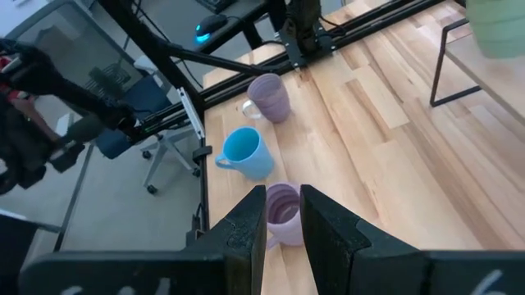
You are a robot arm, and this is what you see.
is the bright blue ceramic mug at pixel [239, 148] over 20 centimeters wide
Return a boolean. False
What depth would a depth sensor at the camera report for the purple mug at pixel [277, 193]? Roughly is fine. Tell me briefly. Somewhere near 47 centimeters.
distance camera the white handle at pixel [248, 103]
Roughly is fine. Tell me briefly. 62 centimeters, roughly.
